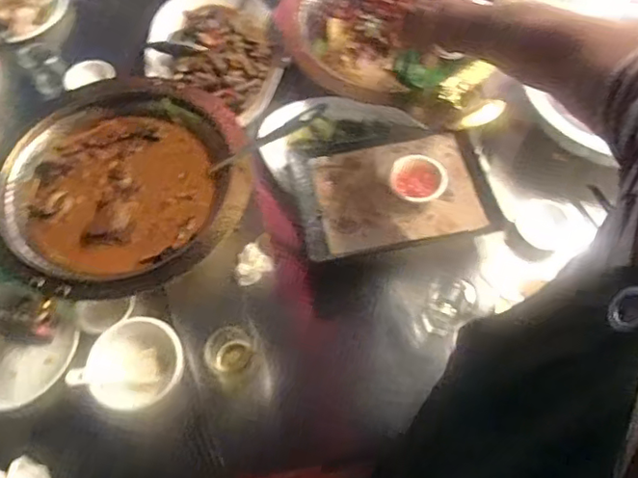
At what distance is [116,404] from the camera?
0.68 m

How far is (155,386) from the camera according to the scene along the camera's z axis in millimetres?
696

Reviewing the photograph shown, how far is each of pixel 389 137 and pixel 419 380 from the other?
337mm

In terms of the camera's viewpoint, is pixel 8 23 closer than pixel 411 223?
No

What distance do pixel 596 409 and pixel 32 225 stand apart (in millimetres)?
726

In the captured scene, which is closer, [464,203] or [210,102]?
[464,203]

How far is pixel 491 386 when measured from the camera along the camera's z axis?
30.8 cm

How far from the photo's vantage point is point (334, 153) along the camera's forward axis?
2.589 feet

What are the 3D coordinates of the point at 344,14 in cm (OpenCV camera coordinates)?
(4.0, -34.8, 90.6)

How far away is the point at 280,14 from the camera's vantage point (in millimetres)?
930

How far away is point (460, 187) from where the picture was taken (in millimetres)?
751

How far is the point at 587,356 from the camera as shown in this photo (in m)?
0.27

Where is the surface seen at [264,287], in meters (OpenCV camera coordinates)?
(-0.071, 0.063, 0.763)

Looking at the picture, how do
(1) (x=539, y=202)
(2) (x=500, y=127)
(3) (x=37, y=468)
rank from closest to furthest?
(3) (x=37, y=468) → (1) (x=539, y=202) → (2) (x=500, y=127)

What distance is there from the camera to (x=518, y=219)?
0.76 metres

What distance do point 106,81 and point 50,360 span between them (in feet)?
1.33

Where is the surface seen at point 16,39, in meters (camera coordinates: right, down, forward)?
(-0.501, -0.330, 0.962)

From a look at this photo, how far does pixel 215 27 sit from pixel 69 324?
0.51 meters

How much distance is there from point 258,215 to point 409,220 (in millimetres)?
206

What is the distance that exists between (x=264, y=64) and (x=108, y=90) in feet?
0.77

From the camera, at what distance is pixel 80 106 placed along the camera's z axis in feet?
2.75

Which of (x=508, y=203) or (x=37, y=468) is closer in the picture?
(x=37, y=468)

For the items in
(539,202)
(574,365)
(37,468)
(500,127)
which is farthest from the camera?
(500,127)
